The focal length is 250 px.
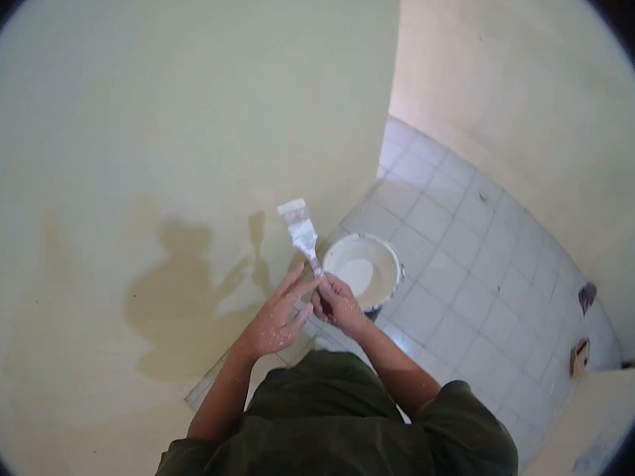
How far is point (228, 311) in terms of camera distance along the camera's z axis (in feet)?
3.15

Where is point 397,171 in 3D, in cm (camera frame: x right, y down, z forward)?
(62.5, -51.9, 178.6)

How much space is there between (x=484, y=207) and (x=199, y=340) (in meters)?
2.05

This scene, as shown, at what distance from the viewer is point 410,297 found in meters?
1.48

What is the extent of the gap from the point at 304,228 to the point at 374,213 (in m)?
1.31

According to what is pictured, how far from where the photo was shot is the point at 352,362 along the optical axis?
542 millimetres

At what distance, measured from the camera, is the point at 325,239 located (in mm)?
1595

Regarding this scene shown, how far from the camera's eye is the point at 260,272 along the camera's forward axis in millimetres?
1079

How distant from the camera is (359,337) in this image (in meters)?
0.42

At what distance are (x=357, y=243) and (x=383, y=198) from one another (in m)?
0.91

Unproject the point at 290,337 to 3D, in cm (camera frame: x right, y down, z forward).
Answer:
(-4.1, 15.7, 36.0)

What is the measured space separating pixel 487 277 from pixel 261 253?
1.48 metres

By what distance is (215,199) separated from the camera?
63.5 centimetres

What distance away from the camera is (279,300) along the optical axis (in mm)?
384

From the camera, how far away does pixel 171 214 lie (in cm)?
50.6

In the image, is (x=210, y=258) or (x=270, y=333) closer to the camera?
(x=270, y=333)

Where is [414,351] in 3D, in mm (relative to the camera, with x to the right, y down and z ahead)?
(621, 707, 1335)

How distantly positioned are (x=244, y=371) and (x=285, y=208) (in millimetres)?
321

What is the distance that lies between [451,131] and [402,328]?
5.306 ft
